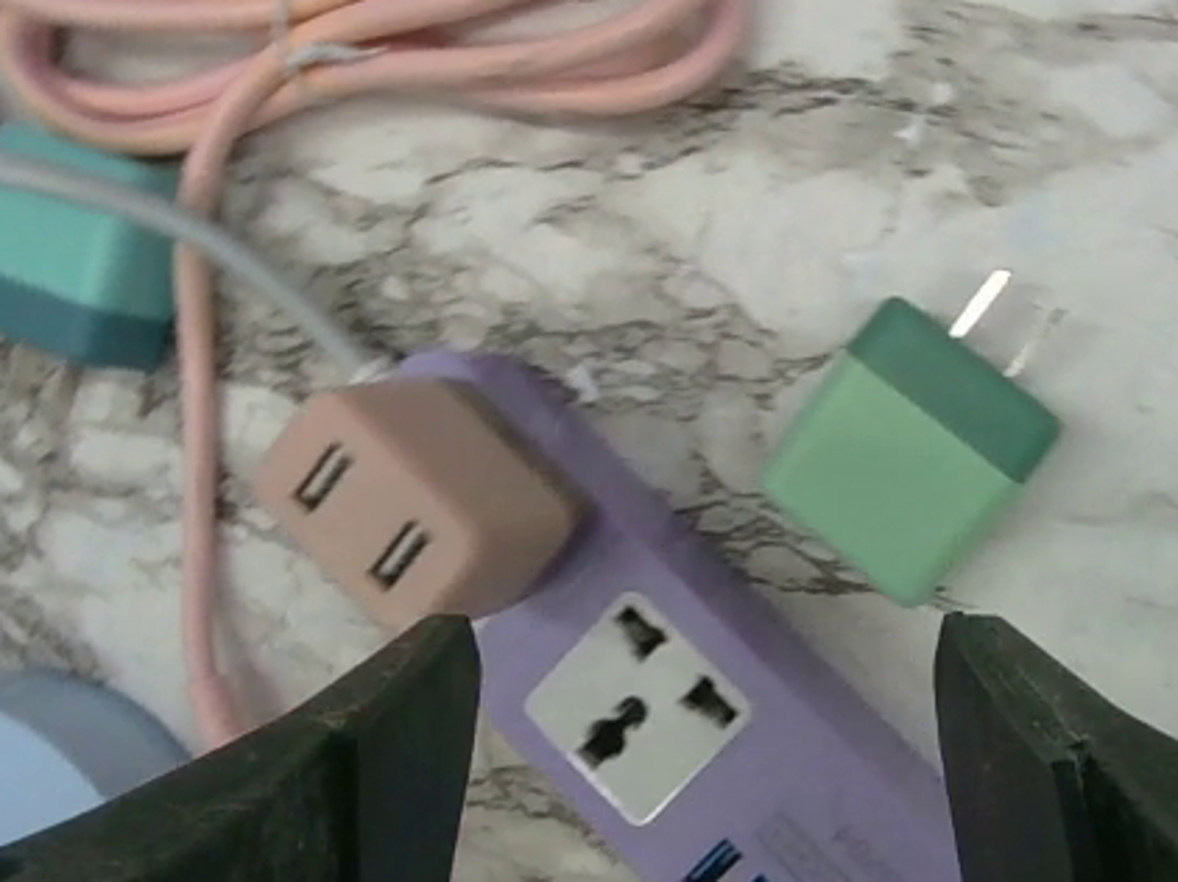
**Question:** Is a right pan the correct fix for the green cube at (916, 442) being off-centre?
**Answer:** yes

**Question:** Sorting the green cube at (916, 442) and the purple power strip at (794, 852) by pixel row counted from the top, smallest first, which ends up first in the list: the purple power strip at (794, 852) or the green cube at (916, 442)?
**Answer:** the green cube

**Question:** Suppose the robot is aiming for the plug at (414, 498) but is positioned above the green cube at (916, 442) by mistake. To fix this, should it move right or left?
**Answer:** left

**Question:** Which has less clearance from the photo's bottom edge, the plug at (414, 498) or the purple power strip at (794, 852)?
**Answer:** the purple power strip

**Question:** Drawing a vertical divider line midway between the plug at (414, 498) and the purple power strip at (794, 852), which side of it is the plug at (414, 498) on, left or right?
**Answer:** left

